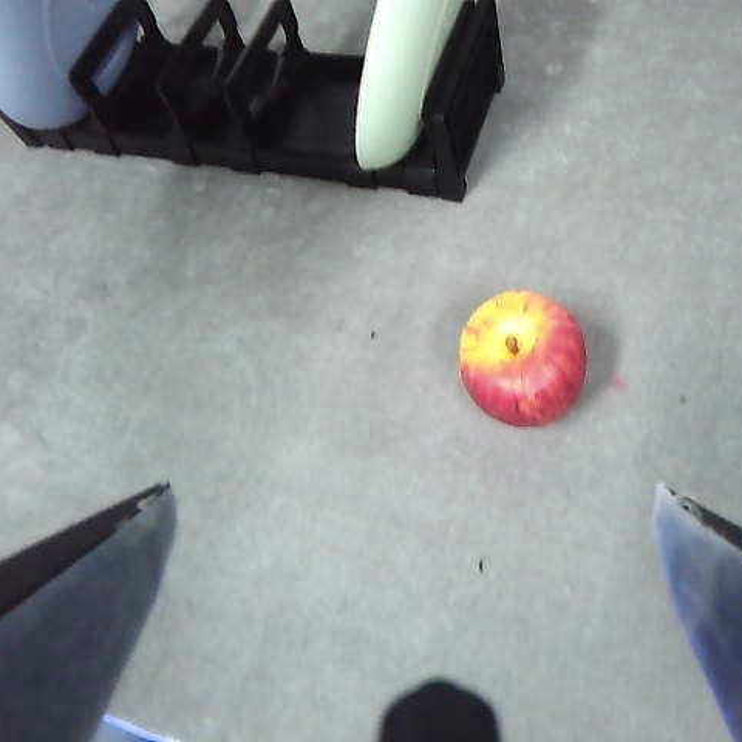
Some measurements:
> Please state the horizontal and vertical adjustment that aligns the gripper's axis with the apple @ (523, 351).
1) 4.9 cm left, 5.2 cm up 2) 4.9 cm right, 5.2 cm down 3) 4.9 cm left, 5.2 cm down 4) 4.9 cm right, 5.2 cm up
2
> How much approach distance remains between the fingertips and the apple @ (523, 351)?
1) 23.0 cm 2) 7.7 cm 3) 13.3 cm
1
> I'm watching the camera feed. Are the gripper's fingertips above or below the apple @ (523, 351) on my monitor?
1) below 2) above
1
